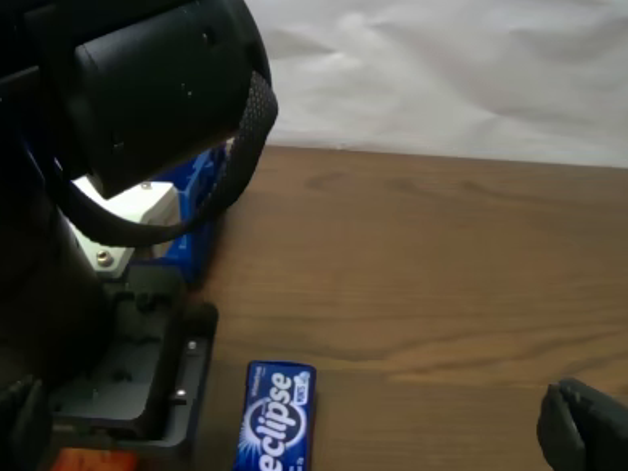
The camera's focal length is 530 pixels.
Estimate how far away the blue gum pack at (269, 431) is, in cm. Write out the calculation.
Actual size ≈ 3.6 cm
Edges: (240, 430), (312, 434)
Size in the image = √((312 - 240)² + (434 - 430)²) = 72 px
Distance from the camera = focal length × actual size / size in the image = 530 × 3.6 / 72 = 26.5 cm
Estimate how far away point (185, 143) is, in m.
0.15
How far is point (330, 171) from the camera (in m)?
0.57
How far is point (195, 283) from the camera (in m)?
0.40
